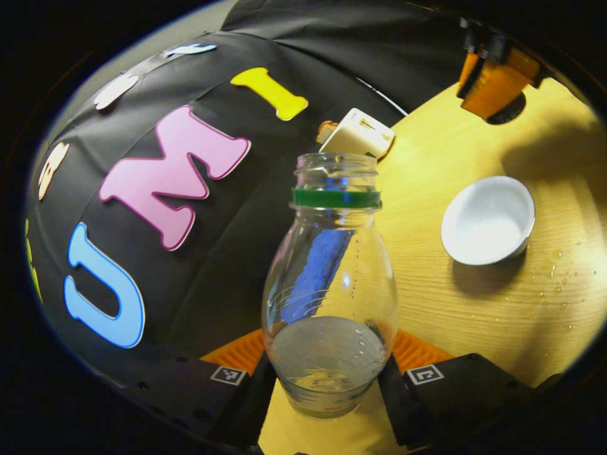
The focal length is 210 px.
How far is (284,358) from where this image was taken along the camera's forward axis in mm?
76

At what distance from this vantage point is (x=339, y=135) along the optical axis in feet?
1.54

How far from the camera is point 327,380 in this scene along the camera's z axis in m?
0.07

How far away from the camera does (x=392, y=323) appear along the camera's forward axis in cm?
7.7

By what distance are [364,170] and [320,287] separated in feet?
0.18

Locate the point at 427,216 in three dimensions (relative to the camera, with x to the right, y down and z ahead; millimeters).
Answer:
(173, -18, 245)

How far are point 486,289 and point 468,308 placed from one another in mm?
26

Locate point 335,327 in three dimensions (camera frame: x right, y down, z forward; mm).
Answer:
(12, 45, 71)

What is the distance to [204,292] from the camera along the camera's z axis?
1.358 feet

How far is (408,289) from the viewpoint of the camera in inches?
8.17

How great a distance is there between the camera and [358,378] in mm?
68

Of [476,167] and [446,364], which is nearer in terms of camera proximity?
[446,364]

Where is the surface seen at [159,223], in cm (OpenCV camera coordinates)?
(-33.8, -1.2, 38.3)

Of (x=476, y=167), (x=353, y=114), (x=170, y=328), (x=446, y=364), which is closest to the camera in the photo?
(x=446, y=364)

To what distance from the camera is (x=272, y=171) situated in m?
0.53

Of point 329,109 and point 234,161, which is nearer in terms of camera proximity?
point 234,161

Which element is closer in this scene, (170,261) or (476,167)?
(476,167)

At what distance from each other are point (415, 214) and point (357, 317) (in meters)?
0.26

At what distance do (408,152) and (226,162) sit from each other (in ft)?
1.45

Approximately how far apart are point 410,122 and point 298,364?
659mm

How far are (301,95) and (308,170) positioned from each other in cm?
68.1

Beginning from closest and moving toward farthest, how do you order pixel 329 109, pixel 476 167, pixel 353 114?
pixel 476 167 < pixel 353 114 < pixel 329 109

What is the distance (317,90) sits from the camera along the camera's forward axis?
1.904 ft
